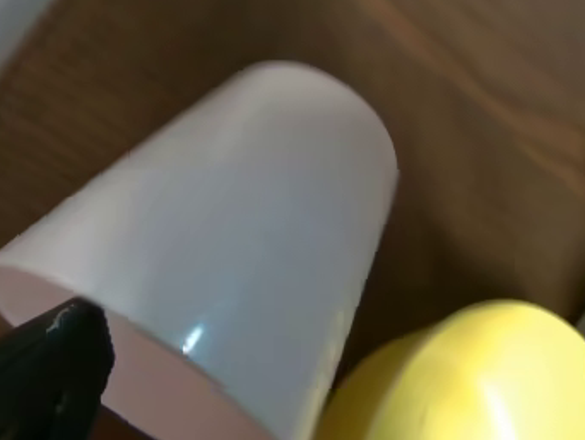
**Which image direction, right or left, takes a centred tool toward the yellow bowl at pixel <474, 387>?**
right

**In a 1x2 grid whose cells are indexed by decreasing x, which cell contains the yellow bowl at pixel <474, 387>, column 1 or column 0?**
column 0

